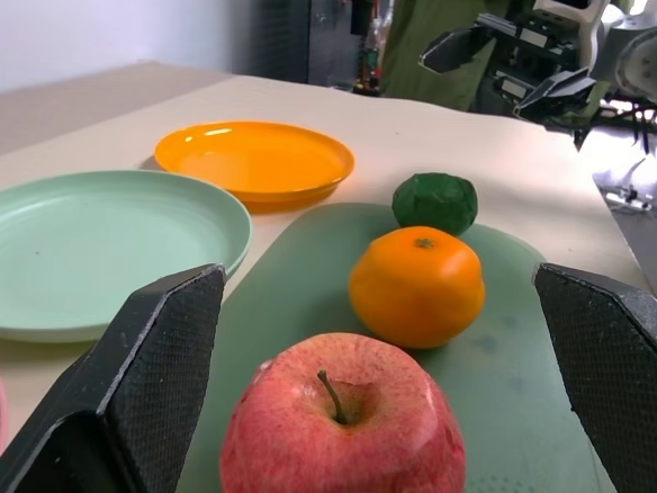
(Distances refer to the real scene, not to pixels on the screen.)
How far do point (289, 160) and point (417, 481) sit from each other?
0.39m

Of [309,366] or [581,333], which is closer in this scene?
[581,333]

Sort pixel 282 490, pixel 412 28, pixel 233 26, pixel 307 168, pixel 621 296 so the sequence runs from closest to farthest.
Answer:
pixel 621 296, pixel 282 490, pixel 307 168, pixel 412 28, pixel 233 26

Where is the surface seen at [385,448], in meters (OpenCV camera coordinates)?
(0.015, 0.054, 0.118)

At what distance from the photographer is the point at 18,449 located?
0.05 m

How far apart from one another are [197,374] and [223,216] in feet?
0.86

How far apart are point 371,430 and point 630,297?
0.08 meters

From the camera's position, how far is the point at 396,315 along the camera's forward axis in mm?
223

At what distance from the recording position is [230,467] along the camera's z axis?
0.13 metres

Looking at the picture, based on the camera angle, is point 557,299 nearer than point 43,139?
Yes

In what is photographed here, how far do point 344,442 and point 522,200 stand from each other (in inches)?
15.27

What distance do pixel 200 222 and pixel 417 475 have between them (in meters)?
0.27

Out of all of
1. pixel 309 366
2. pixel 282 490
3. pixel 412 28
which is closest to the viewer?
pixel 282 490

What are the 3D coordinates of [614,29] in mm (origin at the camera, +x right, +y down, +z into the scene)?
(224, -170, 334)

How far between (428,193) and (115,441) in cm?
29.6

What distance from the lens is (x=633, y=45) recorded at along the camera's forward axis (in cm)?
33.9

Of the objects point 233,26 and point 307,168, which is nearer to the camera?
point 307,168

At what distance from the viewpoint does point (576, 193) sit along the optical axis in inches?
18.73

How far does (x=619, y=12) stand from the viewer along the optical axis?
0.34 meters

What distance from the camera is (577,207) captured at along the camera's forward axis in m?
0.44

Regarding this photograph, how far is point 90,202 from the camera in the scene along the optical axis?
344 mm

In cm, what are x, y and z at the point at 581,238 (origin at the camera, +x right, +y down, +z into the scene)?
(22.2, -0.7, 38.2)

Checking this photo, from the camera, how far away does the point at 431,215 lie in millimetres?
329
